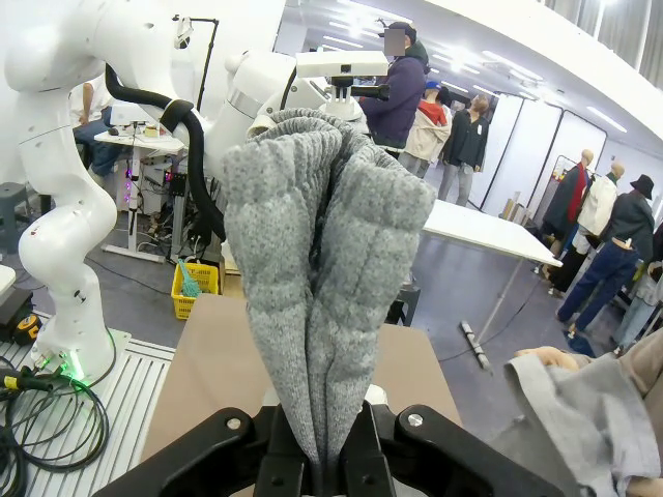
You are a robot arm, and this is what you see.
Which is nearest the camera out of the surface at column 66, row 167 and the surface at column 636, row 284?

The surface at column 66, row 167

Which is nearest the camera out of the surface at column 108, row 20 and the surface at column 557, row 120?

The surface at column 108, row 20

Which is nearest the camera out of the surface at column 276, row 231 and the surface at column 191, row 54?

The surface at column 276, row 231

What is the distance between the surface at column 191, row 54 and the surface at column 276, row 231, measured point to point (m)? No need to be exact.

2.6 meters

